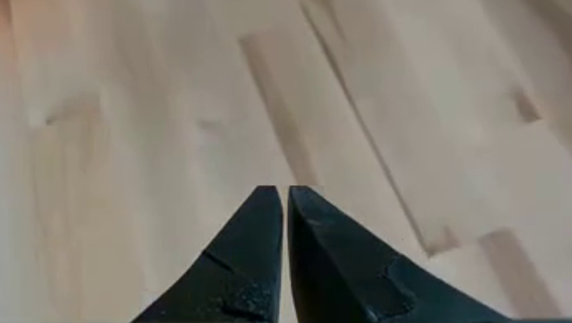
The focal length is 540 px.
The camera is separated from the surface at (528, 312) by 255 mm.
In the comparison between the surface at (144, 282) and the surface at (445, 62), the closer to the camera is the surface at (144, 282).
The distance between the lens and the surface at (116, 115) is 300 mm.
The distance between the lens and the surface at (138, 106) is 302 mm.
